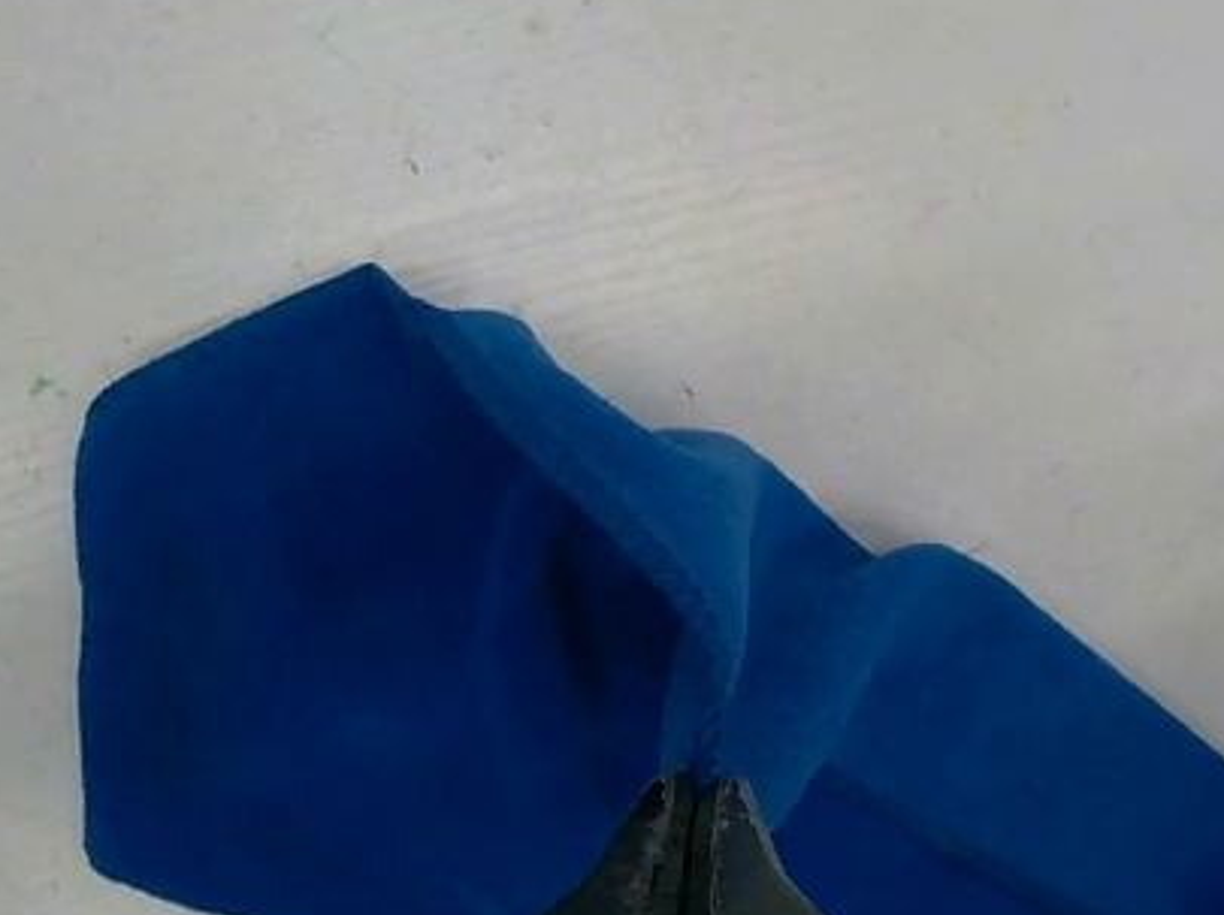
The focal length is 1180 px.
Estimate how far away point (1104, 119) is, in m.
0.295
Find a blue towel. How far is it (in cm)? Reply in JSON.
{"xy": [418, 602], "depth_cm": 24.8}
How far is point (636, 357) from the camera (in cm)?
26.7
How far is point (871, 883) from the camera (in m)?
0.286
